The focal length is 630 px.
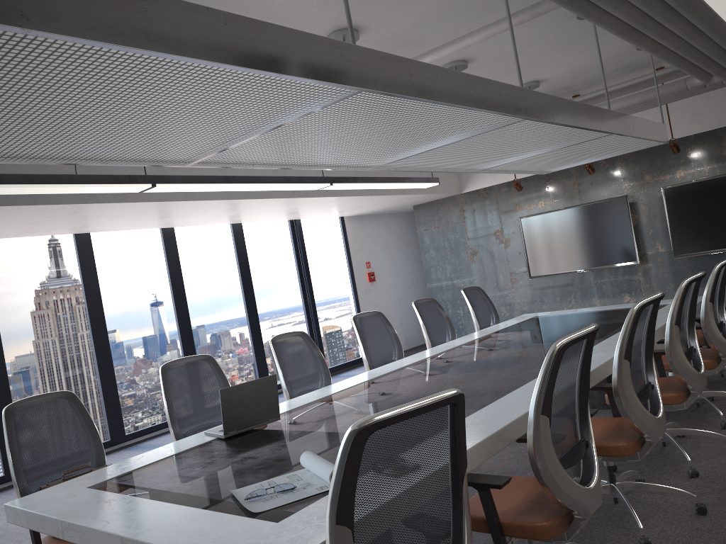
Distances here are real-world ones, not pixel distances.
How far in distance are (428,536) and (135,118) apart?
1.97m

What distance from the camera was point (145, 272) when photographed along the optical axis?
7.96 meters

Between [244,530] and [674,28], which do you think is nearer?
[244,530]

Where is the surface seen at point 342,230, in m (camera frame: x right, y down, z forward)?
(-0.35, -0.71, 10.79)

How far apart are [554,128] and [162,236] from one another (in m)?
5.44

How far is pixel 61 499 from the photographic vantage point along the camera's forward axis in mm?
2841

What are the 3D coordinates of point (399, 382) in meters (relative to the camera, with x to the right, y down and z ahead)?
(0.25, 0.75, 4.28)

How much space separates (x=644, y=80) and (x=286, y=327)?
5861mm

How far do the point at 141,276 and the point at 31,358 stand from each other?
1.62 m

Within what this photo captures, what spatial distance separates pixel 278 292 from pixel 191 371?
5.35 metres

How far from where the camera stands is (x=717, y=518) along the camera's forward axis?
3144 millimetres

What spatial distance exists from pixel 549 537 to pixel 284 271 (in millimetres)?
7677

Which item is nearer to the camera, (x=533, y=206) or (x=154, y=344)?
(x=154, y=344)

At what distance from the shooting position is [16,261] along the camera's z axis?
682cm

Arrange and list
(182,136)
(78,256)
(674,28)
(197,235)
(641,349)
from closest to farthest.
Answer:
(182,136)
(641,349)
(674,28)
(78,256)
(197,235)

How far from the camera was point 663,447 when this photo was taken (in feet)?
14.0

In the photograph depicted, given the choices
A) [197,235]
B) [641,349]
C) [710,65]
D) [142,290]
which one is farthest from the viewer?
[197,235]

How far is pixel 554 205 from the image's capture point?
930 cm

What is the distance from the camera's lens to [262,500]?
234 cm

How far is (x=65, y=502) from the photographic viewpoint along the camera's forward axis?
2.77 meters

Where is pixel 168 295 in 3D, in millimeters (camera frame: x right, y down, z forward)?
(-2526, 299, 8160)

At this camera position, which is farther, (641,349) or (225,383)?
(225,383)

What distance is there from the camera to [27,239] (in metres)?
6.94
